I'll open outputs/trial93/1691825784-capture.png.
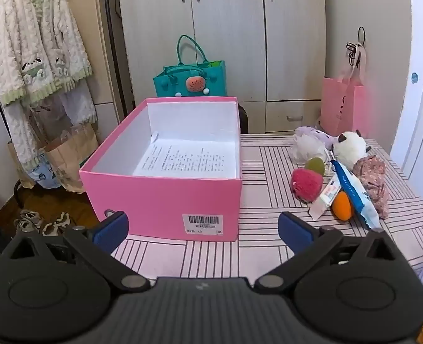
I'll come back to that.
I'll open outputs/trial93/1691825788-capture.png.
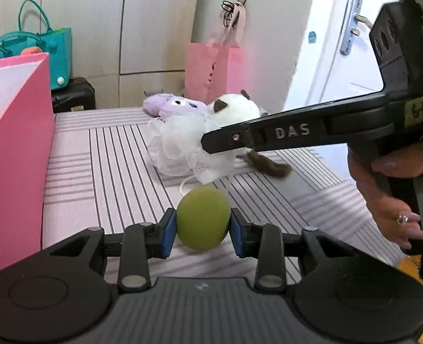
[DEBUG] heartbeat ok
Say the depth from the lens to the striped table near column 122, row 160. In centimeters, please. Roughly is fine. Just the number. 26
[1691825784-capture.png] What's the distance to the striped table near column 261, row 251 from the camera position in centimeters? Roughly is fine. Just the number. 30
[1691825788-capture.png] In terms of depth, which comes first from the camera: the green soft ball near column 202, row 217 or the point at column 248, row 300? point at column 248, row 300
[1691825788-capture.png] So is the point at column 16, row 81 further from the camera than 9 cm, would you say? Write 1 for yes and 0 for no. 1
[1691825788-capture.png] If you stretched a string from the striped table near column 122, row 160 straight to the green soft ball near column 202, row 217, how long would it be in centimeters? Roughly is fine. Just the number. 17
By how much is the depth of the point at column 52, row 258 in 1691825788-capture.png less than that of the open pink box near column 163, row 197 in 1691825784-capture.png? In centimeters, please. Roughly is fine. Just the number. 21
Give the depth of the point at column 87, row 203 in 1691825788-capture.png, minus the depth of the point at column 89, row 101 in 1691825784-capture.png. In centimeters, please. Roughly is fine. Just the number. -101
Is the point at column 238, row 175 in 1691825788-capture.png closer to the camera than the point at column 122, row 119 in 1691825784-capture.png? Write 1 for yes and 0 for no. 1
